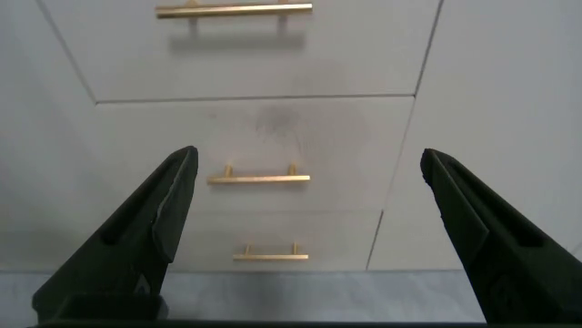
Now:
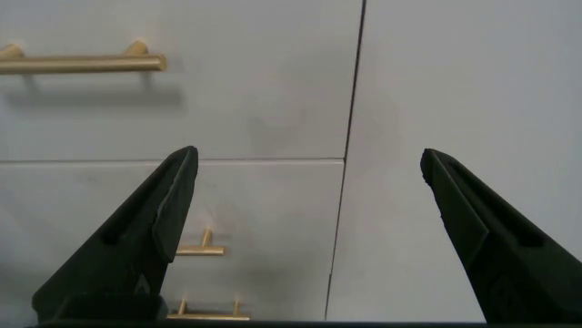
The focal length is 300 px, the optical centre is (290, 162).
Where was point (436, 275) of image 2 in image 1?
hidden
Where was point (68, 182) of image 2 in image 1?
[192, 119]
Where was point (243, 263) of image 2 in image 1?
[310, 201]
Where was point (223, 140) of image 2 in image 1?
[325, 77]
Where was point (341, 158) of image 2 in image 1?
[411, 96]
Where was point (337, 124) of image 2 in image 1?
[413, 61]
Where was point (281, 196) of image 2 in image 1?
[357, 129]
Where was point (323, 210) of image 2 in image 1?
[388, 143]
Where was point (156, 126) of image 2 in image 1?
[278, 64]
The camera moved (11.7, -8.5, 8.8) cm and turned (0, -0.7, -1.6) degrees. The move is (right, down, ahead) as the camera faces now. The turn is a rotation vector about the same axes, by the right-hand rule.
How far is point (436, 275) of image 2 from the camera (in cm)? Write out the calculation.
In image 1: hidden, so can't triangulate
Depth by eye ≈ 51.7 cm
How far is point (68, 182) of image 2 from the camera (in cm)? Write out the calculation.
In image 1: (192, 119)
Lens distortion: small
Corrected for the turn = (192, 119) rotated by (0, 0.7, 1.6) degrees = (197, 117)
Shift in x = 197 - 68 = 129 px
Pixels from centre = 197 - 290 = -93 px
Depth = (focal length * move right - pixels from centre * move ahead) / shift = (300 * 11.7 - (-93) * 8.8) / 129 = (3510 - (-818.4)) / 129 = 4328.4 / 129 = 33.6 cm
